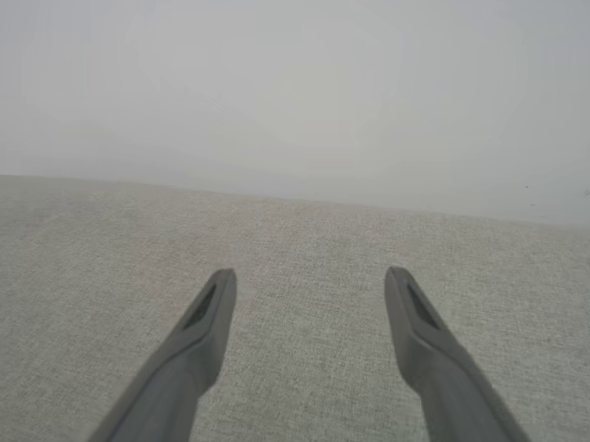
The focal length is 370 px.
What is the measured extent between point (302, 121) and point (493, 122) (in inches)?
8.53

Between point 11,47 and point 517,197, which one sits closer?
point 517,197

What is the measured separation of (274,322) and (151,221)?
16.5 centimetres

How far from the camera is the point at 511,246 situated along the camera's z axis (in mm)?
264

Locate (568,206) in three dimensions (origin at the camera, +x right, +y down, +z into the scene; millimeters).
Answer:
(328, -17, 427)

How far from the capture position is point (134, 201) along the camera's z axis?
1.153 feet

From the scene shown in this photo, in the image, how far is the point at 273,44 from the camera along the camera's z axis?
410 mm

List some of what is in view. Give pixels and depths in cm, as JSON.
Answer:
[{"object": "pale wall", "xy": [302, 61], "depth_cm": 41.1}]

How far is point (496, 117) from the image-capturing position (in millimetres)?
393

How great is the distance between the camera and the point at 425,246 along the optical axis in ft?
0.874

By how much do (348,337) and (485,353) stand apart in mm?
70

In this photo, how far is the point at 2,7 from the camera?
472 millimetres

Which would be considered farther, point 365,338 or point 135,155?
point 135,155

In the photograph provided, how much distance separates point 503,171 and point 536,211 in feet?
0.231

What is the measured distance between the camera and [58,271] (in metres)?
0.265

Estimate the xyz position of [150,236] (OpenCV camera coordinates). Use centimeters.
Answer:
(-11.5, 1.3, 29.6)

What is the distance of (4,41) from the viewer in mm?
504
